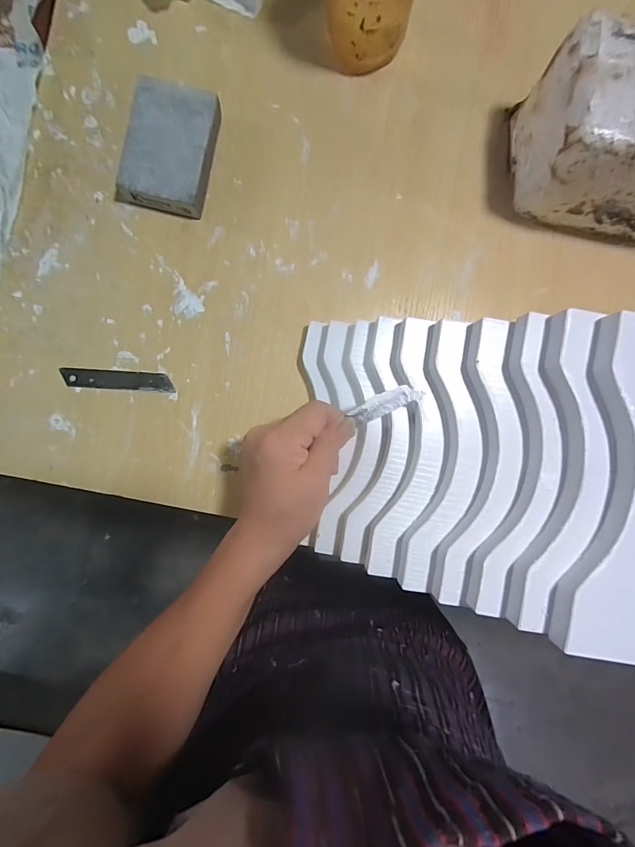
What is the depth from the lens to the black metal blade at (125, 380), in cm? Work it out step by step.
Edge pixels: (61, 376), (172, 383)
Physical size across the line of sight ≈ 10.1 cm
Apparent size = √((172 - 61)² + (383 - 376)²) = 111 px
Focal length ≈ 390 px
Depth = focal length · physical size / apparent size = 390 · 10.1 / 111 = 35.5 cm
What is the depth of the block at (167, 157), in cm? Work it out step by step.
Edge pixels: (183, 85), (157, 211)
Physical size across the line of sight ≈ 11.3 cm
Apparent size = √((183 - 157)² + (211 - 85)²) = 129 px
Depth = focal length · physical size / apparent size = 390 · 11.3 / 129 = 34.2 cm
